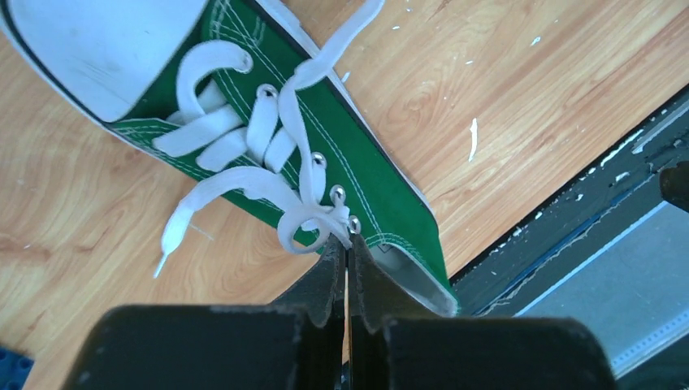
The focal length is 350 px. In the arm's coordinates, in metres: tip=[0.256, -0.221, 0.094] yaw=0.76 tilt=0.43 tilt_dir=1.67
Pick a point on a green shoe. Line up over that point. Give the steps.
Green shoe: pixel (197, 77)
Spot straight below the gripper: (340, 223)
Error right in the picture ≈ -0.050 m
Error up in the picture ≈ 0.062 m
Picture right, in the arm's axes = (cos(yaw), sin(yaw)) = (cos(0.76), sin(0.76)) = (0.725, 0.689)
Picture up, in the arm's axes = (-sin(yaw), cos(yaw)) = (-0.689, 0.725)
Move = error right × picture right + error up × picture up = -0.050 × (0.725, 0.689) + 0.062 × (-0.689, 0.725) = (-0.079, 0.010) m
New position = tip + move = (0.256, -0.221) + (-0.079, 0.010) = (0.177, -0.211) m
Length of the move = √((-0.079)² + 0.010²) = 0.080 m
Lined up before the move (within 0.02 m)? 0.080 ≥ 0.02, so no
